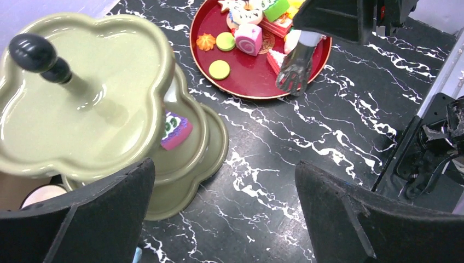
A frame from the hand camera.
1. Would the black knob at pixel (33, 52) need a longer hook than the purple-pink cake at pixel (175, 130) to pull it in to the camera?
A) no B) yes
A
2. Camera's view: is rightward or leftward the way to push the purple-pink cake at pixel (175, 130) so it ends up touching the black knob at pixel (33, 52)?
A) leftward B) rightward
A
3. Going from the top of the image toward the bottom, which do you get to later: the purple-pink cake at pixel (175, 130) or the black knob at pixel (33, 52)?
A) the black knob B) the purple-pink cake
B
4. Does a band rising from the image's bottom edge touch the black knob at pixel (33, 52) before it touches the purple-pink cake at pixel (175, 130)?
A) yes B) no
B
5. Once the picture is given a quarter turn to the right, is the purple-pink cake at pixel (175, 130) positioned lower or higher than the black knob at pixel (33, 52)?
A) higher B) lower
B
